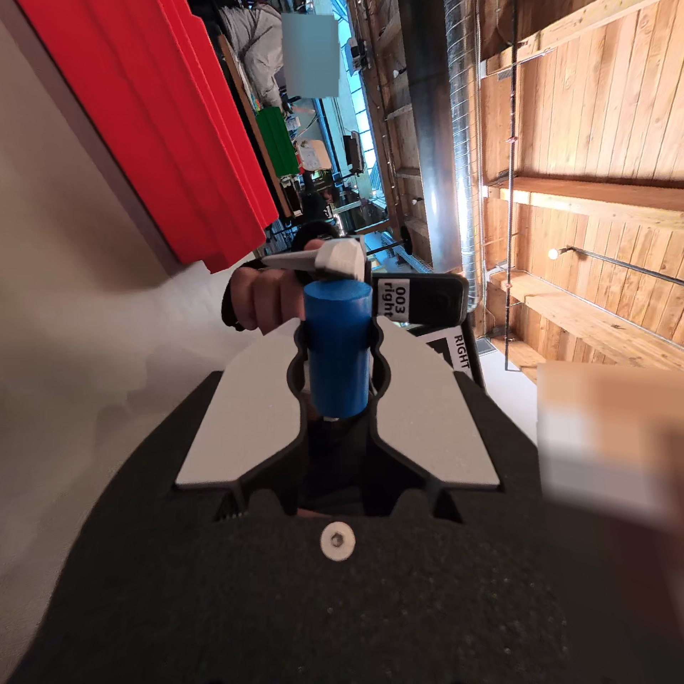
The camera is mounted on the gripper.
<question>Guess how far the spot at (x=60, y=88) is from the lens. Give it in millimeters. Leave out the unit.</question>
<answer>232</answer>
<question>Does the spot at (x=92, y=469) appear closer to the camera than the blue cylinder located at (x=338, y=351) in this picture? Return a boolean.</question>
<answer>False</answer>
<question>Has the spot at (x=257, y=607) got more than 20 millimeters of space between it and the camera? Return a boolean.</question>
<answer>True</answer>
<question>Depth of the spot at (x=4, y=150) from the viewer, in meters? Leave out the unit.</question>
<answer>0.171</answer>
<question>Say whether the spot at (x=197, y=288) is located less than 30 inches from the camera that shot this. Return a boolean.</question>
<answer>True</answer>
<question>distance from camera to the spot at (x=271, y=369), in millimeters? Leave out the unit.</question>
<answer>94</answer>
